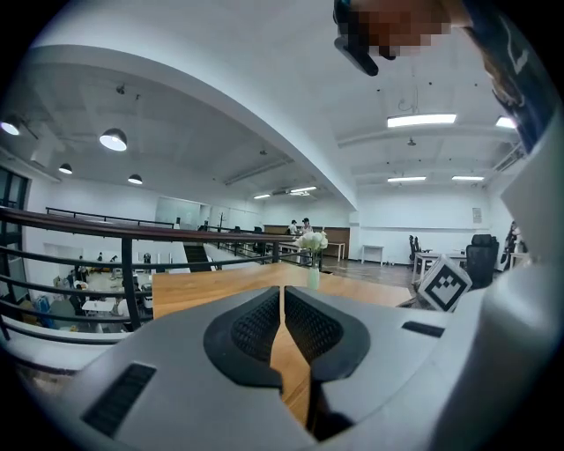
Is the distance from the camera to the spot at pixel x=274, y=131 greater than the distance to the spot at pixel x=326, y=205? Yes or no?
no
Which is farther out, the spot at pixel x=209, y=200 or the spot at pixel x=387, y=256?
the spot at pixel x=209, y=200
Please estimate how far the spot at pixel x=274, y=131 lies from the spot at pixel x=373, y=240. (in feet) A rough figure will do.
approx. 17 feet
